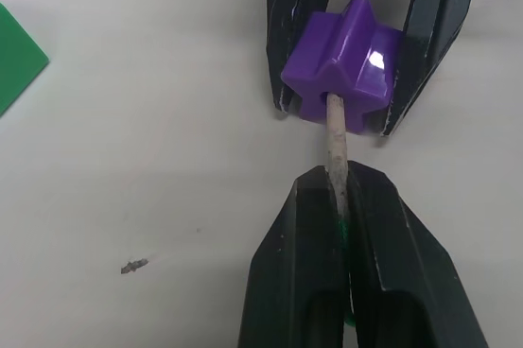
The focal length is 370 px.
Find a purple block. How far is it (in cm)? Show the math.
Position in the image: (346, 63)
Edges: (300, 39), (392, 88)
Apparent size = sqrt((392 - 300)^2 + (88 - 39)^2) = 104 px
Physical size: about 3.3 cm
Depth = focal length * physical size / apparent size = 370 * 3.3 / 104 = 11.7 cm
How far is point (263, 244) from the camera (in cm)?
7.1
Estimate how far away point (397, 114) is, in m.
0.114
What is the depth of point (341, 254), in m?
0.063
